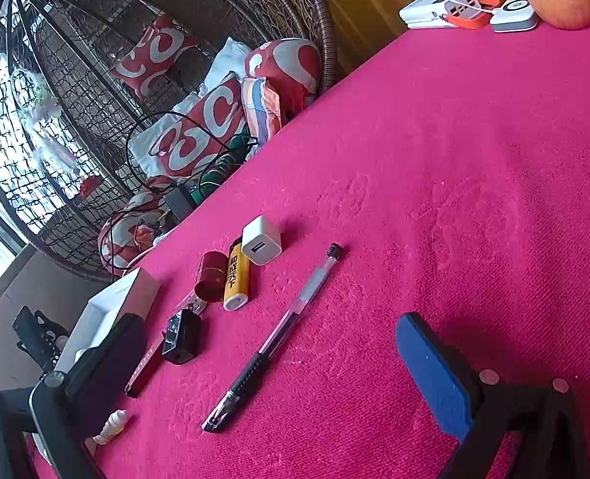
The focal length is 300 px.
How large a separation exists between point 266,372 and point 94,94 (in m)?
1.168

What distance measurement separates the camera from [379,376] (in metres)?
0.120

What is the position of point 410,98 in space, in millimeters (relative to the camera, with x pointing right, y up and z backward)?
(118, 138, -257)

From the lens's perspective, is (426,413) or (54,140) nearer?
(426,413)

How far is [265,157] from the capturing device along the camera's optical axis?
0.438 m

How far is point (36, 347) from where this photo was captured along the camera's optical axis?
419 millimetres

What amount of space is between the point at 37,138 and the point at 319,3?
2.639 feet

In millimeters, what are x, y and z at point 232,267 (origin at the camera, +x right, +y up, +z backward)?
(-54, -24, -253)

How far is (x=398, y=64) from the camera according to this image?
1.089 feet

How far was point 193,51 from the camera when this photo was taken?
34.97 inches

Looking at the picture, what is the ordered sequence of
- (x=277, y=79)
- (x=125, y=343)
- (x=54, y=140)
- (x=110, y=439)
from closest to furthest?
(x=125, y=343), (x=110, y=439), (x=277, y=79), (x=54, y=140)

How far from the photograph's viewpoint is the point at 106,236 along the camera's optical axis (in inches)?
24.09

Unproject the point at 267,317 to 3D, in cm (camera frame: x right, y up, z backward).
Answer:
(-1.8, -5.4, -20.1)

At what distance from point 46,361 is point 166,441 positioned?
1.608 ft

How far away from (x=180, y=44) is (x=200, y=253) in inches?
33.91

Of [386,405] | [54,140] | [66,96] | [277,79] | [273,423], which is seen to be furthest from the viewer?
[66,96]

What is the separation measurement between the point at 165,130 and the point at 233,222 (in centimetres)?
72.2

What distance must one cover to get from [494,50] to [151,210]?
76.8 cm

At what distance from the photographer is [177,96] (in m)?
0.991

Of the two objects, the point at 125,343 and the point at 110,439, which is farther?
the point at 110,439

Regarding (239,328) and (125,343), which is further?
(239,328)

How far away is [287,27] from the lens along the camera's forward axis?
0.649 meters

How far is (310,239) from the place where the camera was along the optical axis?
226mm
